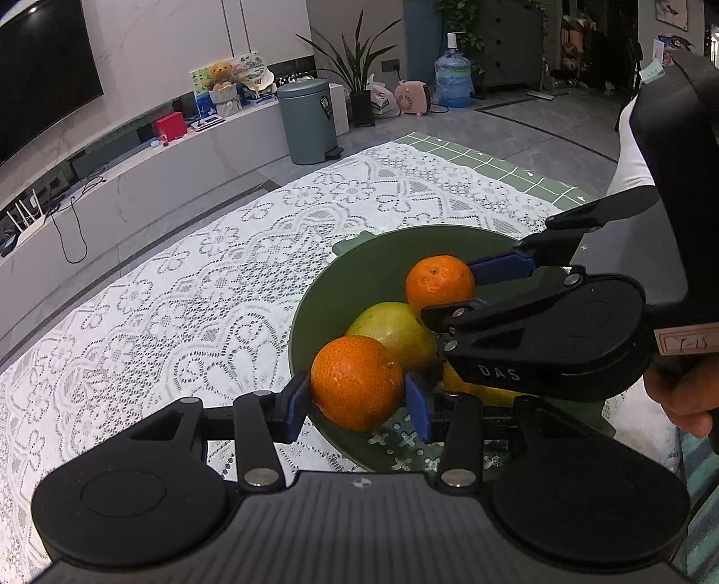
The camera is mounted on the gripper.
(1) Out of the green-yellow mango seen at <396, 333> and the spot at <549, 206>, which one is the farther away?
Solution: The spot at <549, 206>
(2) I want to know how far the spot at <90, 281> is from the camera. (Unit: mm)
Solution: About 1142mm
(3) For the log: distance between the green-yellow mango seen at <396, 333> and the green bowl seen at <360, 279>, in mm?
Solution: About 53mm
(4) At what distance from the camera does the spot at <153, 377> appear, in mm?
Solution: About 279mm
(5) depth check: the spot at <467, 40> vs the green bowl seen at <360, 279>, which is farther
Solution: The spot at <467, 40>
(6) Which of these two is further from the camera: the spot at <481, 102>, the spot at <88, 162>?
Solution: The spot at <481, 102>
(7) Give me the range from the camera to the spot at <461, 458>. (Unit: mm)
Solution: About 68mm
(8) dist the spot at <467, 40> to the spot at <90, 281>, in mm?
Solution: About 2829mm
